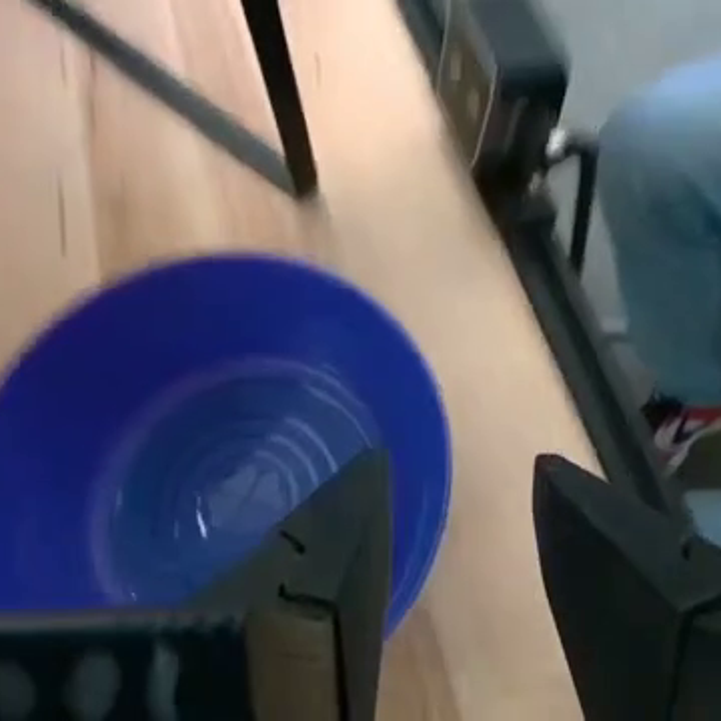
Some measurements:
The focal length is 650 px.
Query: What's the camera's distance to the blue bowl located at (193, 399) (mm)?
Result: 199
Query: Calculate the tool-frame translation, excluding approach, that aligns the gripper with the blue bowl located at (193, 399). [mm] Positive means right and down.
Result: -77, 22
